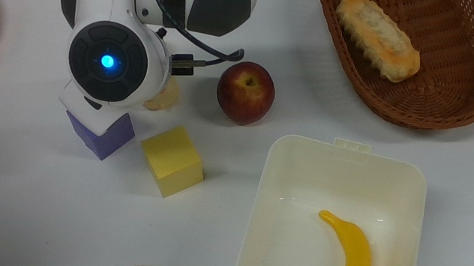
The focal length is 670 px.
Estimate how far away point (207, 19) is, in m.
0.63
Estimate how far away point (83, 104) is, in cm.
73.6
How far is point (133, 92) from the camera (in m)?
0.60
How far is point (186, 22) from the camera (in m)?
0.64
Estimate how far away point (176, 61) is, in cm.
84.0
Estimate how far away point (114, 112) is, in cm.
73.4
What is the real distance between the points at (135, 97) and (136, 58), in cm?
3.9
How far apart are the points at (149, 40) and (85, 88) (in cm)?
7.1
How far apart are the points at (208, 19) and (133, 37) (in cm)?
8.3
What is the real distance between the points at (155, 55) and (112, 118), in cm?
14.9
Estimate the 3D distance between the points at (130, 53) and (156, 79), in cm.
5.0
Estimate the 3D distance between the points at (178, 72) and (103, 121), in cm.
15.6
